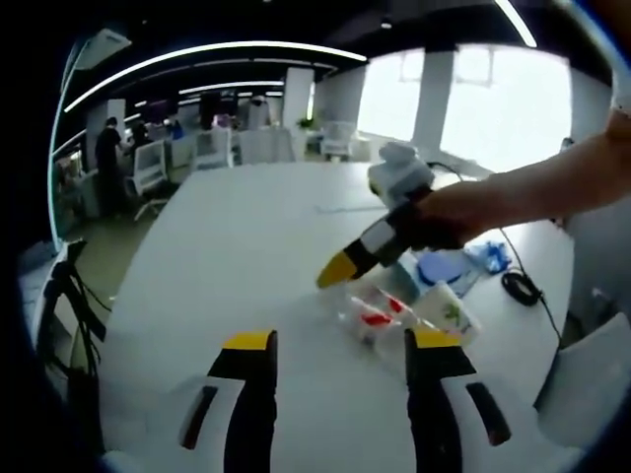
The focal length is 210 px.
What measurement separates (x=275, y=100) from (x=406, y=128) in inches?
153.56

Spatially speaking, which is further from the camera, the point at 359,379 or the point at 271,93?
the point at 271,93

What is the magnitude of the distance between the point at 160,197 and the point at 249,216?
2524 millimetres

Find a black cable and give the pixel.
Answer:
(518, 286)

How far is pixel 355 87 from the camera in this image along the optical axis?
3.776 meters

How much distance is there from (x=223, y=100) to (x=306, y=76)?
3.152 m

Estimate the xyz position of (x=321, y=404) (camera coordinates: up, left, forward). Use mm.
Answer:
(-155, 13, 157)

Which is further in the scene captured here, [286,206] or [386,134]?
[386,134]

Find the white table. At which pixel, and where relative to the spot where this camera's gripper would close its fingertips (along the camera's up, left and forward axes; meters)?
(237, 237), offset (0.061, 0.190, 0.255)

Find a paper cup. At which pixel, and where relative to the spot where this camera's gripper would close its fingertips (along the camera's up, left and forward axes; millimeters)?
(449, 313), offset (-28, -128, 74)

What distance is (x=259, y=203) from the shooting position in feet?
1.729

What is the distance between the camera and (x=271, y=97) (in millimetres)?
4578

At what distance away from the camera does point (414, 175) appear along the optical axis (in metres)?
0.216

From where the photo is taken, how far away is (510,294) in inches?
12.08

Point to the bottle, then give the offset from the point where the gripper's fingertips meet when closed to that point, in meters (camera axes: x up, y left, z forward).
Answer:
(380, 313), offset (-0.021, -0.047, 0.075)

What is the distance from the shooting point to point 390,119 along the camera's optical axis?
10.514 ft

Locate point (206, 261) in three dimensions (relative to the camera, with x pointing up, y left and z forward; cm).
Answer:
(-3.2, 22.0, 30.8)

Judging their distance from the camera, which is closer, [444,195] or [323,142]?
[444,195]

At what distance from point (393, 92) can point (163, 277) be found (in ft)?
13.422

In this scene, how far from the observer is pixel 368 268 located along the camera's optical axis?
220mm

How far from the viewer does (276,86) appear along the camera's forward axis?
14.648ft
